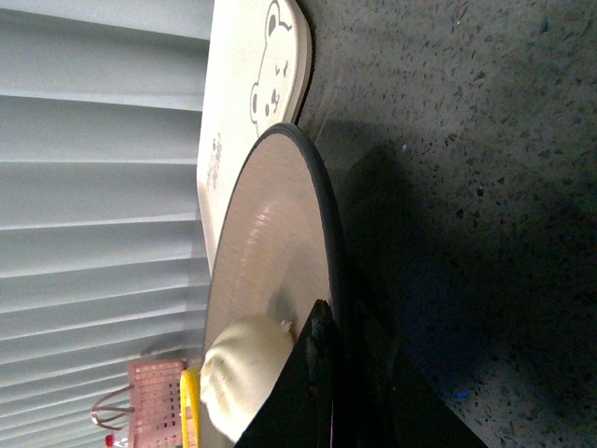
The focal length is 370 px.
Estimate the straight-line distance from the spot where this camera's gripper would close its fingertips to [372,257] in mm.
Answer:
75

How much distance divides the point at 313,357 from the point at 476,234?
0.234ft

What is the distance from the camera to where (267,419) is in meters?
0.060

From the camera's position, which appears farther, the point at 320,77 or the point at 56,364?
the point at 56,364

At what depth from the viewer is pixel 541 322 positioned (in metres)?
0.097

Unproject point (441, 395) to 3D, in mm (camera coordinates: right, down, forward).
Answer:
(51, 60, 133)

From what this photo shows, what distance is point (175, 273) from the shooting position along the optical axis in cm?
94.7

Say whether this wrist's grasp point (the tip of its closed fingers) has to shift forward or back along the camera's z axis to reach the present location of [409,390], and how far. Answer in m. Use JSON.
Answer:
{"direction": "back", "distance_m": 0.034}

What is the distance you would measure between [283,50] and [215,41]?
229 mm

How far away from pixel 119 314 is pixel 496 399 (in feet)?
3.525

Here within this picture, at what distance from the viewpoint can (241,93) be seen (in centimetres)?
37.2

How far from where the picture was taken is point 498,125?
10.6 cm

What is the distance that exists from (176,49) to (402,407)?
570 millimetres

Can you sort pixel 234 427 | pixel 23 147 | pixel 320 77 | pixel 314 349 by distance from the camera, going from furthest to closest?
pixel 23 147, pixel 320 77, pixel 234 427, pixel 314 349

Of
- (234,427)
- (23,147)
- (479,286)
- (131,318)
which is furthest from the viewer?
(131,318)

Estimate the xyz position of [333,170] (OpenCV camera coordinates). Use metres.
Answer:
(0.019, -0.031, 0.201)

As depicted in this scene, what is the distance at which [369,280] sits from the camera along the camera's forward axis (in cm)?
17.4

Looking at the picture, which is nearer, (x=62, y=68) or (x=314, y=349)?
(x=314, y=349)

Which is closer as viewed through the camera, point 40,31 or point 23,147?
point 40,31

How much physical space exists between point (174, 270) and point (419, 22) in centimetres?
89.1

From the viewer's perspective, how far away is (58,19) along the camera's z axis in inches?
17.78

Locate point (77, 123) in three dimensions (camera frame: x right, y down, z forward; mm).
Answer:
(-332, -157, 552)

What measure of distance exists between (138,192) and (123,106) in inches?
7.21

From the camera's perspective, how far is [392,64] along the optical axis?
150 millimetres

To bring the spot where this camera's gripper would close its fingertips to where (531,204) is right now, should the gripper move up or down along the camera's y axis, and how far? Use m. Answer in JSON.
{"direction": "up", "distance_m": 0.029}

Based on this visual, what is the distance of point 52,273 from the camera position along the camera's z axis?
2.521 feet

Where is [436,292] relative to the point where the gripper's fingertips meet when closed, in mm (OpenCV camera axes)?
(42, 1, 33)
